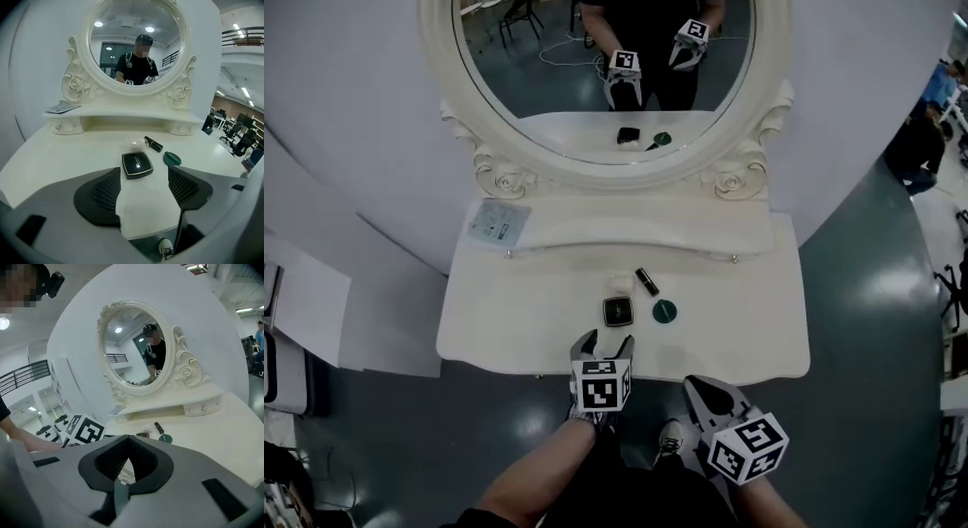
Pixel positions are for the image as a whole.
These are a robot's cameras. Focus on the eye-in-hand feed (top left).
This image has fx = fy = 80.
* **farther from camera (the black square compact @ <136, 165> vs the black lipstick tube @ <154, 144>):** The black lipstick tube.
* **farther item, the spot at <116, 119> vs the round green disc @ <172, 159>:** The spot at <116, 119>.
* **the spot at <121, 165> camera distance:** 7.5 in.
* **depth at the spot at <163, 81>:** 12.0 in.
